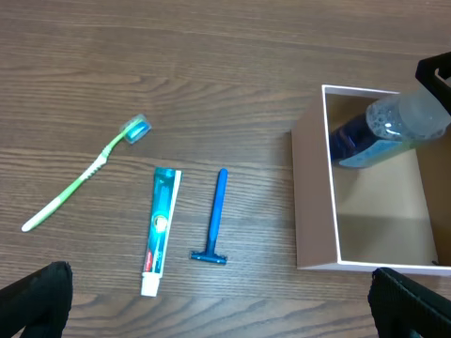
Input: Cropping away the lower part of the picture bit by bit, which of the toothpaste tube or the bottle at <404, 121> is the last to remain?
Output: The bottle
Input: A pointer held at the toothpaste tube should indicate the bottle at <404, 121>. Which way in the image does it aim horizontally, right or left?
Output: Right
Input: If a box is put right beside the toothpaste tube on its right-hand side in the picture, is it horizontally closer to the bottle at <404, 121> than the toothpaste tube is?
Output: Yes
